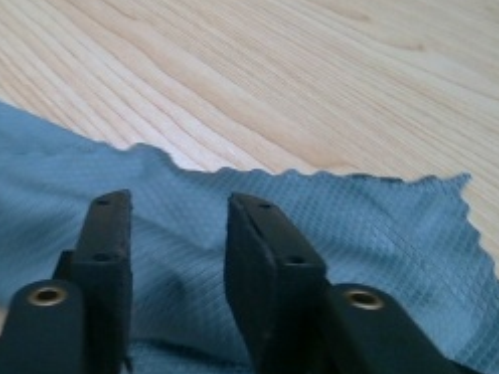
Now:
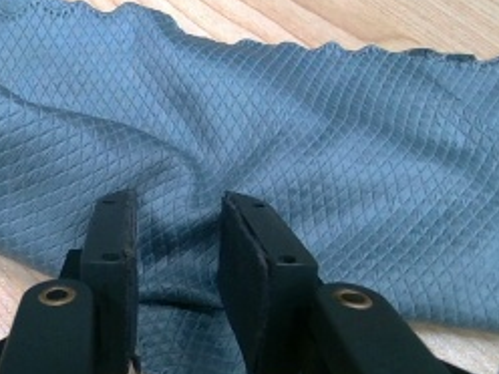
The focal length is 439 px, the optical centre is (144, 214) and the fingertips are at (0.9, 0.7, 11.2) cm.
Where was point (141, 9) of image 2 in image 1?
[147, 147]
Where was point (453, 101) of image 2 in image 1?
[384, 216]
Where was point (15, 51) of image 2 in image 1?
[48, 179]
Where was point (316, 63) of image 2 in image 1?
[279, 186]
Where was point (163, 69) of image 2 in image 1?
[165, 190]
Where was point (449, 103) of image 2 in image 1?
[381, 218]
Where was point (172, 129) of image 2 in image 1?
[172, 230]
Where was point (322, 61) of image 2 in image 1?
[284, 184]
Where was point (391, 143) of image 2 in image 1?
[336, 251]
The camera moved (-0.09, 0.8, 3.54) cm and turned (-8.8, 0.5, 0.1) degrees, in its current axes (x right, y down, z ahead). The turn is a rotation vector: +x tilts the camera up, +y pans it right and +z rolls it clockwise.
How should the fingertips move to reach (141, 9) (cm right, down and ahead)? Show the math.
Match in image 1: (147, 147)
Lens distortion: small
With the camera's turn undone = (147, 147) rotated by (8.8, -0.5, -0.1) degrees = (143, 76)
Disparity in y = 76 - 9 = 67 px
Pixels from centre = 76 - 214 = -138 px
Depth = (focal length · move down - pixels from centre · move ahead) / disparity = (439 · 0.8 - (-138) · 3.54) / 67 = (351.2 - (-488.52)) / 67 = 839.72 / 67 = 12.5 cm
Right of the camera = (x - centre x) · depth / focal length = (141 - 144) · 12.5 / 439 = -0.1 cm
Down from the camera = (y - centre y) · depth / focal length = (9 - 214) · 12.5 / 439 = -5.8 cm
Offset = (right, down, depth) - fingertips = (-0.1, -5.8, 12.5) - (0.9, 0.7, 11.2) = (-1.0, -6.5, 1.3) cm
Would the fingertips close on that exact spot? no
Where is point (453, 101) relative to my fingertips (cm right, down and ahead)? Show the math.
Match in image 1: (384, 216)
Lens distortion: small
With the camera's turn undone = (384, 216) rotated by (8.8, -0.5, -0.1) degrees = (382, 148)
Disparity in x = 382 - 453 = -71 px
Pixels from centre = 382 - 144 = 238 px
Depth = (focal length · move right - pixels from centre · move ahead) / disparity = (439 · (-0.09) - 238 · 3.54) / (-71) = (-39.51 - 842.52) / (-71) = -882.03 / (-71) = 12.4 cm
Right of the camera = (x - centre x) · depth / focal length = (453 - 144) · 12.4 / 439 = 8.7 cm
Down from the camera = (y - centre y) · depth / focal length = (101 - 214) · 12.4 / 439 = -3.2 cm
Offset = (right, down, depth) - fingertips = (8.7, -3.2, 12.4) - (0.9, 0.7, 11.2) = (7.8, -3.9, 1.2) cm
Would the fingertips close on that exact spot? no
